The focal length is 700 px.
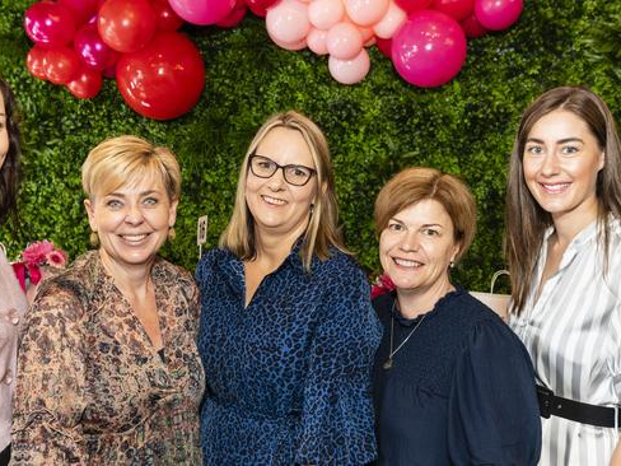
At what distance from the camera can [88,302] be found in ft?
5.90

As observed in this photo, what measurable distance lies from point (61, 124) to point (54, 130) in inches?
2.2

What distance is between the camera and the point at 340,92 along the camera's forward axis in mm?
3446

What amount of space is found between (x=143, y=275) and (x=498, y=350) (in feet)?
3.21

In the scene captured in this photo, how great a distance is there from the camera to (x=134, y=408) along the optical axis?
177 cm

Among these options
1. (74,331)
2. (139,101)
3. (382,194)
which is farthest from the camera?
(139,101)

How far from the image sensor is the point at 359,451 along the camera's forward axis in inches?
70.1

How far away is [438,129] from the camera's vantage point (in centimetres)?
339

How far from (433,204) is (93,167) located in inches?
36.7

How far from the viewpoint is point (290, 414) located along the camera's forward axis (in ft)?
6.23

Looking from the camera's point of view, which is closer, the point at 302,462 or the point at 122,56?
the point at 302,462

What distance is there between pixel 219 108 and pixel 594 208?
2.09m

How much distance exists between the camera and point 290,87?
3497mm

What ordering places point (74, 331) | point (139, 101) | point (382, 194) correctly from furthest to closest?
point (139, 101), point (382, 194), point (74, 331)

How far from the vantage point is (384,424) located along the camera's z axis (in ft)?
6.17

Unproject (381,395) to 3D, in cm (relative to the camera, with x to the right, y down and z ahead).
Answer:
(19, 44, 193)

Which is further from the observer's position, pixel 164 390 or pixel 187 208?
pixel 187 208

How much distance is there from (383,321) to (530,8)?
1.88 meters

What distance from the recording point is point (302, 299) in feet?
6.29

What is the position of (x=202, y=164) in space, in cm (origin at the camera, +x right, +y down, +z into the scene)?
(-56, -35, 363)

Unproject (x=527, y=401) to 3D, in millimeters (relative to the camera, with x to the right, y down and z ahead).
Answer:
(529, 412, 1734)

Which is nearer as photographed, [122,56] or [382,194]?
[382,194]

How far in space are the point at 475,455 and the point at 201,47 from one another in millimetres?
2559
